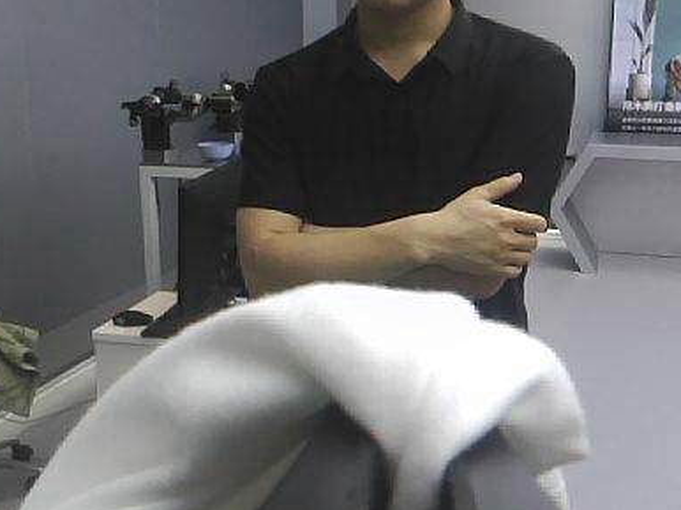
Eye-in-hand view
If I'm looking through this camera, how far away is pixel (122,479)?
Its depth is about 12.2 centimetres.
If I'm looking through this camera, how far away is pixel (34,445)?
Its depth is about 325.1 centimetres.
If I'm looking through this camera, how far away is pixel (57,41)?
Its depth is about 379.6 centimetres.
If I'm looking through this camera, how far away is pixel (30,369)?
Its depth is about 301.8 centimetres.
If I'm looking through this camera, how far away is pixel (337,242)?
Its depth is about 108.9 centimetres.
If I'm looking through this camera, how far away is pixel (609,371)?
Its depth is about 351.4 centimetres.
